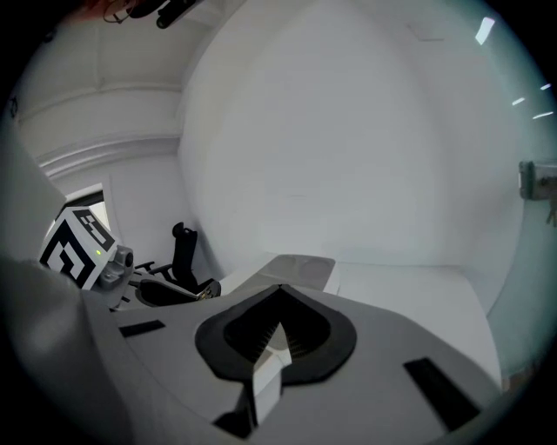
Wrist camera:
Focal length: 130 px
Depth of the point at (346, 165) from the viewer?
approximately 0.33 m
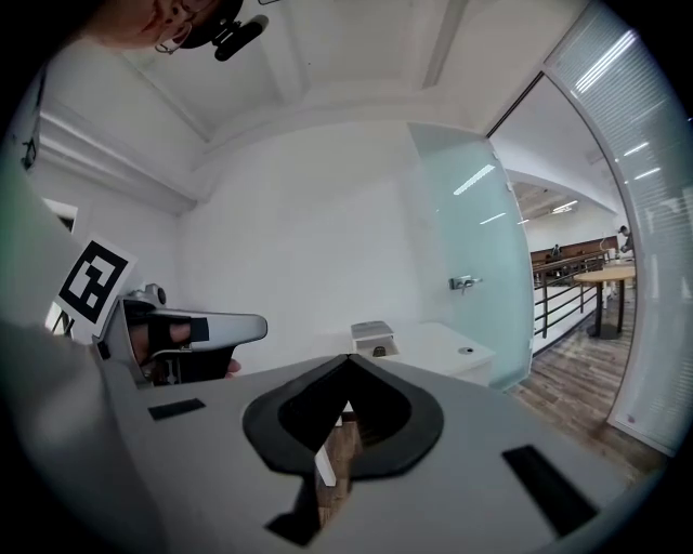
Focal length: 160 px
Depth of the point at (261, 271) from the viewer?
approximately 1.11 m
